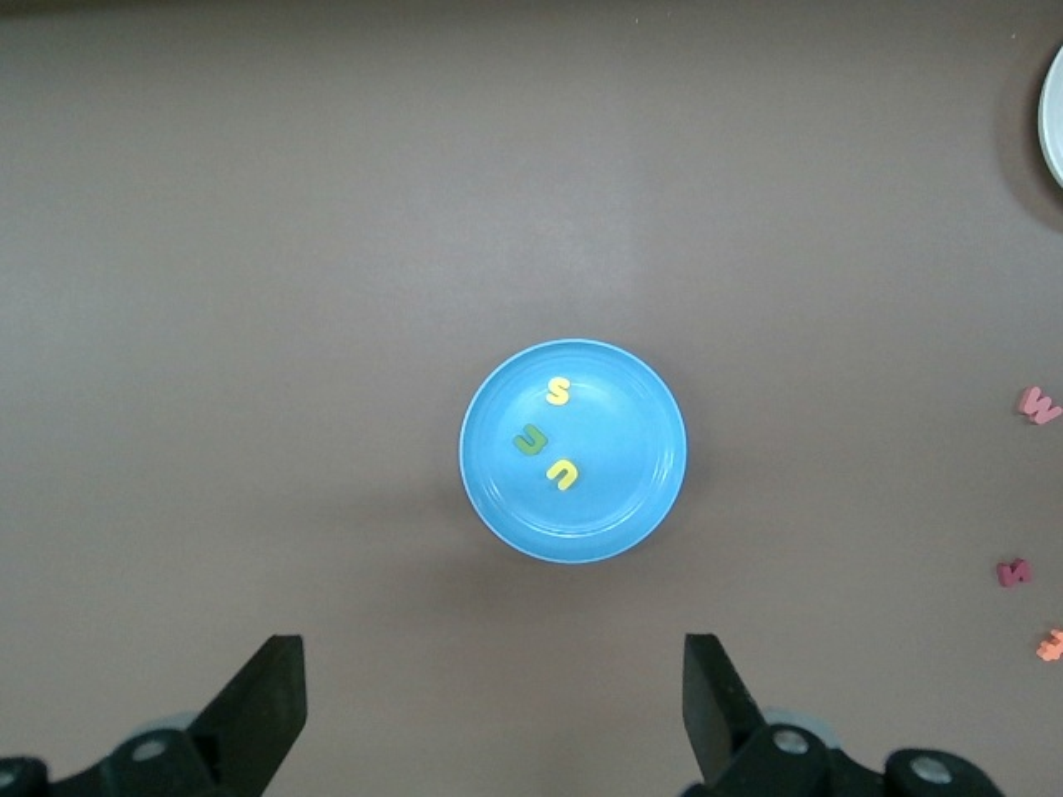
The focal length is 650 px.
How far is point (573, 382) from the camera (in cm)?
57.2
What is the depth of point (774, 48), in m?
0.553
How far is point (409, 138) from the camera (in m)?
0.557
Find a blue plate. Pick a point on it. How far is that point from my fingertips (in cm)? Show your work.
Where the fingertips would meet: at (496, 649), depth ≈ 16.4 cm
Blue plate: at (573, 435), depth ≈ 57.7 cm
Ahead = object depth - fingertip depth = 57.7 - 16.4 = 41.3 cm
Right of the fingertips ≈ 4.4 cm
Down from the fingertips ≈ -3.6 cm
Distance = √(ahead² + right² + down²) = √(41.3² + 4.4² + (-3.6)²) = 41.7 cm
